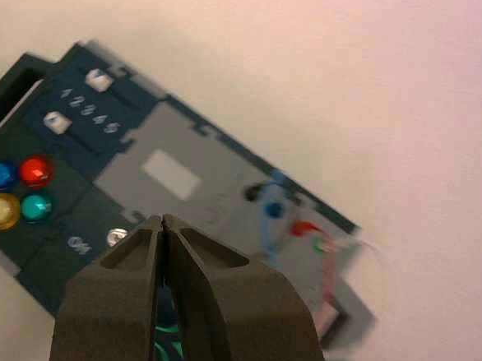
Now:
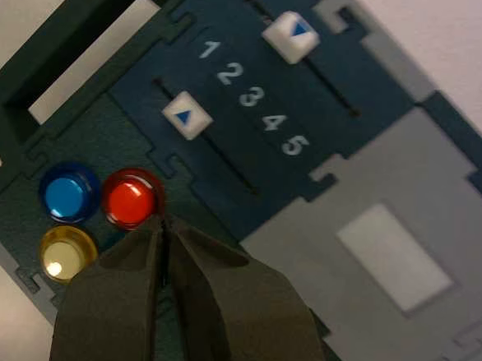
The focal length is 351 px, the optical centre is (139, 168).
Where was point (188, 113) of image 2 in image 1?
[55, 118]
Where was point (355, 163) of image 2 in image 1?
[140, 131]
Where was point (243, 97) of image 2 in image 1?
[82, 111]
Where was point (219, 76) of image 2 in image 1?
[70, 104]
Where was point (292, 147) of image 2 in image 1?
[109, 129]
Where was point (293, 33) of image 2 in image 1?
[95, 76]
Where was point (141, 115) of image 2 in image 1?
[36, 128]
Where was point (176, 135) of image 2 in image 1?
[54, 134]
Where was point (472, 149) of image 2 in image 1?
[189, 115]
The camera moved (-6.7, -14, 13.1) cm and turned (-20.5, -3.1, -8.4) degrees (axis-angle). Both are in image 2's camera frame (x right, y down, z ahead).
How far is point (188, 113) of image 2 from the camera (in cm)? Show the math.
Same point in image 1: (55, 118)
Lens distortion: small
Corrected for the turn = (55, 118) rotated by (20.5, 3.1, 8.4) degrees = (84, -34)
Parallax in y = -34 - 113 = -147 px
Pixels from centre = -34 - 168 = -202 px
Depth = (focal length * move down - pixels from centre * move ahead) / parallax = (351 * (-14) - (-202) * 13.1) / (-147) = (-4914 - (-2646.2)) / (-147) = -2267.8 / (-147) = 15.4 cm
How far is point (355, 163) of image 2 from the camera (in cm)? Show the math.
Same point in image 1: (140, 131)
Lens distortion: small
Corrected for the turn = (140, 131) rotated by (20.5, 3.1, 8.4) degrees = (176, -5)
Parallax in x = 176 - 355 = -179 px
Pixels from centre = 176 - 139 = 37 px
Depth = (focal length * move right - pixels from centre * move ahead) / parallax = (351 * (-6.7) - 37 * 13.1) / (-179) = (-2351.7 - 484.7) / (-179) = -2836.4 / (-179) = 15.8 cm
